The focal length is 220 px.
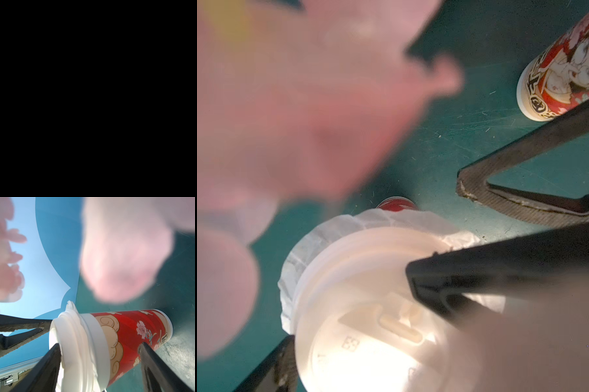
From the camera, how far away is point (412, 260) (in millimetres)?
90

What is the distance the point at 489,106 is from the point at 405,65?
0.099 m

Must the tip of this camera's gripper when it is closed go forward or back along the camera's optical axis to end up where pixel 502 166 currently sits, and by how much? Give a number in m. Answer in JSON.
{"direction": "forward", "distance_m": 0.021}

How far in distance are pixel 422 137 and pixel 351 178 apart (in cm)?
9.3

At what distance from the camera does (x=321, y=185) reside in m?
0.266

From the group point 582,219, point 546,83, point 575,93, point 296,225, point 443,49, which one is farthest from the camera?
point 296,225

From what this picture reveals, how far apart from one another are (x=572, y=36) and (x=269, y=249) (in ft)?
1.178

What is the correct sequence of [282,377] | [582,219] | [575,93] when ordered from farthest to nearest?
[575,93]
[582,219]
[282,377]

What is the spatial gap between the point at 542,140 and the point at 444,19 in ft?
0.626

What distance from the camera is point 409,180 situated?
26.2 cm

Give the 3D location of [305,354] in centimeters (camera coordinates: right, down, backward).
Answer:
(-3.7, 6.3, -8.8)

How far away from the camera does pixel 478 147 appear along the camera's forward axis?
0.829ft

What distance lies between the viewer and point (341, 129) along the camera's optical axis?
25.3 centimetres

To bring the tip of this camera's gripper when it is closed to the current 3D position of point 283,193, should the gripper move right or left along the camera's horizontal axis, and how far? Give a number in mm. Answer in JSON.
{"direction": "left", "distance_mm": 133}

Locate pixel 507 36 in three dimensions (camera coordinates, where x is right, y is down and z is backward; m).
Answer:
(0.114, -0.148, -0.232)

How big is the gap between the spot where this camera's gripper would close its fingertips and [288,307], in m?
0.056

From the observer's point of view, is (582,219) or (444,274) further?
(582,219)

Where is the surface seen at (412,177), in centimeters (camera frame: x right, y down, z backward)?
(2.3, -1.9, -26.1)

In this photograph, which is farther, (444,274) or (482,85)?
(482,85)

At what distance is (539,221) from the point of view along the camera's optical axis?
11.3cm

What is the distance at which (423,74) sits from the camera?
240mm

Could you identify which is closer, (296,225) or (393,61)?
(393,61)

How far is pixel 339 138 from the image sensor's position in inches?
10.02

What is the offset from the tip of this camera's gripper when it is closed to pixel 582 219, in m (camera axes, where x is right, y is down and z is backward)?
(0.090, -0.046, -0.011)

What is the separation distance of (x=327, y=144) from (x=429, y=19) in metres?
0.158

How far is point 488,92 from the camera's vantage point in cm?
24.2

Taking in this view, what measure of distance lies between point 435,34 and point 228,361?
51.1 cm
